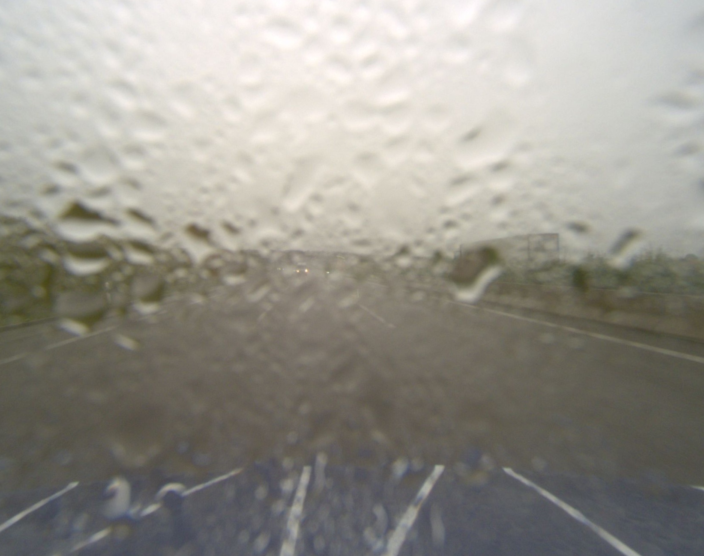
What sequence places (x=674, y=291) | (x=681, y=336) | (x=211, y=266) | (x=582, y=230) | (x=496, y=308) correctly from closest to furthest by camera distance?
(x=681, y=336) → (x=674, y=291) → (x=496, y=308) → (x=582, y=230) → (x=211, y=266)

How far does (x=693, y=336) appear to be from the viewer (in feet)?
25.7

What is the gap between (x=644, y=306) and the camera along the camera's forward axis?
8.92 meters

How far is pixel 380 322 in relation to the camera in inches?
447

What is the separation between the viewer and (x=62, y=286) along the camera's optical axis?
1822 centimetres

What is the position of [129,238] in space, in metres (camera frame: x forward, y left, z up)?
(53.75, 33.01, 5.77)

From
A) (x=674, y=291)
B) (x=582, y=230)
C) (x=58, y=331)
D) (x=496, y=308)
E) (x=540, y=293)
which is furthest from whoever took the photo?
(x=582, y=230)

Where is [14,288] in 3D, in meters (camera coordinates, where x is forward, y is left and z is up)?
(15.15, 14.55, -0.44)

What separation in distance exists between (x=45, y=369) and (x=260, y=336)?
4.43m

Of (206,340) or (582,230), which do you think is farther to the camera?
(582,230)

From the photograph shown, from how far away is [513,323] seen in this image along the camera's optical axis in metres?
10.9

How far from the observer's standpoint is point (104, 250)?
2798 cm

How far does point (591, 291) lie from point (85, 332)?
14177 mm

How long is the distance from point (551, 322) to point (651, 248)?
2788mm

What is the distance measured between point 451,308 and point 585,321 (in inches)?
185

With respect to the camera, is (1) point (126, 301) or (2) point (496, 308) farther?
(1) point (126, 301)

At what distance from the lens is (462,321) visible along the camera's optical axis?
11.4m

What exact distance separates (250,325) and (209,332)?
142cm

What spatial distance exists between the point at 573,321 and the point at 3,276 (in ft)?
70.1

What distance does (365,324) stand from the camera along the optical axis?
10.9 m

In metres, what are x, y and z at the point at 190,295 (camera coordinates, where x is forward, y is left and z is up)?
(23.61, 10.33, -1.11)

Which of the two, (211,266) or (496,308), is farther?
(211,266)

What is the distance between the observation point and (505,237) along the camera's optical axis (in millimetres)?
38030
